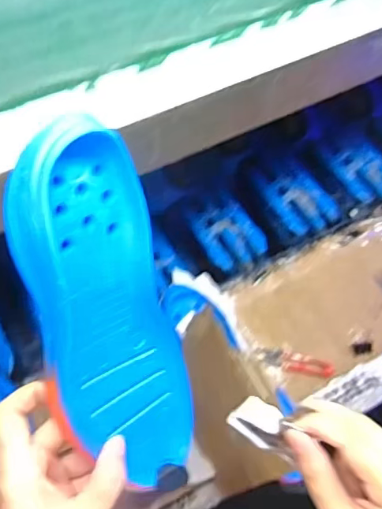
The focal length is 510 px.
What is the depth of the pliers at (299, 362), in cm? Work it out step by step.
Opposite edges: (254, 354), (334, 371)
Real size parallel to the image plane ≈ 10.9 cm
Size in pixels = √((334 - 254)² + (371 - 354)²) = 82 px
Depth = focal length × real size / size in pixels = 510 × 10.9 / 82 = 67.8 cm
